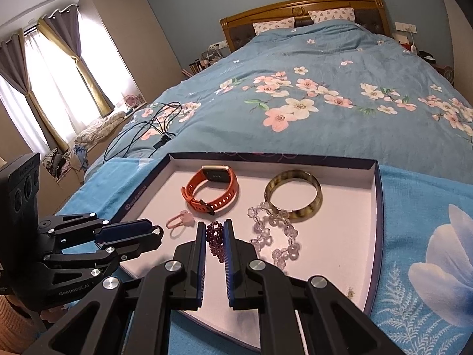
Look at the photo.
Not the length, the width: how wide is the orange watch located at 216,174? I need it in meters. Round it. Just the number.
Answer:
0.07
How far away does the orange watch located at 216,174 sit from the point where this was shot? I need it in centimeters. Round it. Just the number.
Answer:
25
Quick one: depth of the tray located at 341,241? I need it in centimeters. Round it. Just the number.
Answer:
14
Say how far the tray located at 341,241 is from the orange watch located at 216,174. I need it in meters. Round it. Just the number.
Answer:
0.17
